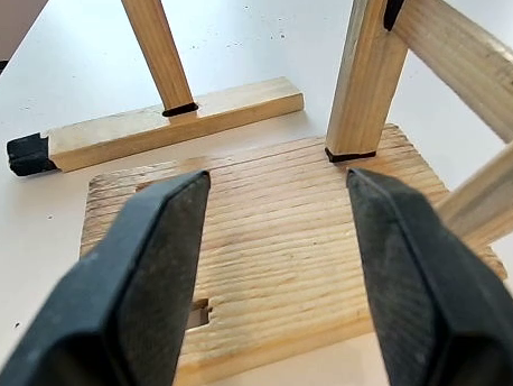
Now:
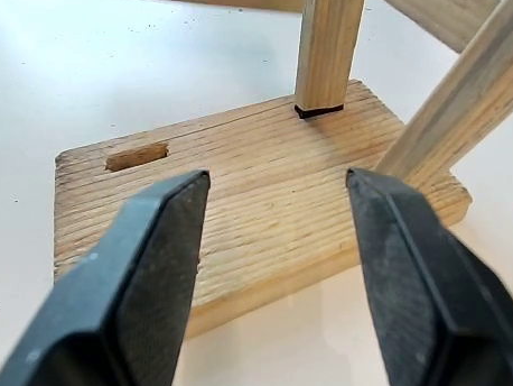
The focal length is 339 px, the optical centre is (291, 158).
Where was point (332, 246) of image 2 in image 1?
[349, 311]
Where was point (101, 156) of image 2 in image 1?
[131, 184]
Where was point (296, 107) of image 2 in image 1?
[326, 149]
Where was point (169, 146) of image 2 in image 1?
hidden
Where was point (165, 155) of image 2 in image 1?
hidden
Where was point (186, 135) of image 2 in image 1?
[214, 169]
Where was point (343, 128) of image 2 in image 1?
hidden
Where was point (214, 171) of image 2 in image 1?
[236, 209]
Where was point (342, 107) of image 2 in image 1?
[374, 153]
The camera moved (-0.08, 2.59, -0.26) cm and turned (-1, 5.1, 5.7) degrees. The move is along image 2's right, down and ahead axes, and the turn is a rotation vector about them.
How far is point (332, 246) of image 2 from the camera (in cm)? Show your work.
Same point in image 1: (349, 311)
Lens distortion: small
Without the rotation = (349, 311) rotated by (1, -5.1, -5.7) degrees = (332, 297)
Parallax in y = 297 - 246 = 51 px
Pixels from centre = 297 - 158 = 139 px
Depth = (focal length × move down - pixels from centre × move ahead) / parallax = (339 × 2.59 - 139 × (-0.26)) / 51 = (878.01 - (-36.14)) / 51 = 914.15 / 51 = 17.9 cm
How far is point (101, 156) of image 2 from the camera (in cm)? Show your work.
Same point in image 1: (131, 184)
Lens distortion: small
Without the rotation = (131, 184) rotated by (1, -5.1, -5.7) degrees = (96, 197)
Parallax in y = 197 - 156 = 41 px
Pixels from centre = 197 - 158 = 39 px
Depth = (focal length × move down - pixels from centre × move ahead) / parallax = (339 × 2.59 - 39 × (-0.26)) / 41 = (878.01 - (-10.14)) / 41 = 888.15 / 41 = 21.7 cm
